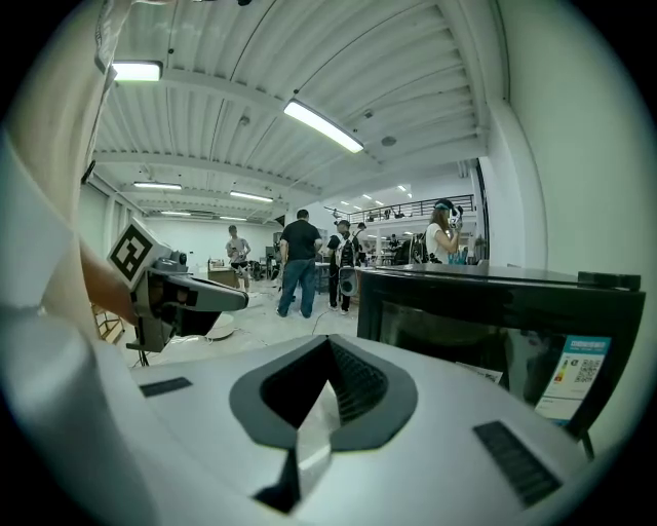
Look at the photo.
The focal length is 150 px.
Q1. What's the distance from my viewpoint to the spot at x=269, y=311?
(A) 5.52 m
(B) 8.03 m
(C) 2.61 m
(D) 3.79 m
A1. C

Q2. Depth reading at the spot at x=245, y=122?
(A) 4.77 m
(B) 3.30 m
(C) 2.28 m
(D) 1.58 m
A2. D

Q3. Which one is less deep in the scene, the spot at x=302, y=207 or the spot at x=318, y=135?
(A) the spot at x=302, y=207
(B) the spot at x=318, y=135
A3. B

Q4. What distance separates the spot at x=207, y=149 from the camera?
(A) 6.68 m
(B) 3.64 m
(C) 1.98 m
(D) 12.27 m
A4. C

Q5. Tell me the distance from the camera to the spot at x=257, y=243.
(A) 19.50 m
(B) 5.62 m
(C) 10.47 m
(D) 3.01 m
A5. B

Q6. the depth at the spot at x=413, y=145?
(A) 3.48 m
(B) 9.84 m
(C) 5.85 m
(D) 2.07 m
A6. D

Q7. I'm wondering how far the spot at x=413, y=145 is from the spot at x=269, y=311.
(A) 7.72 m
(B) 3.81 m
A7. B

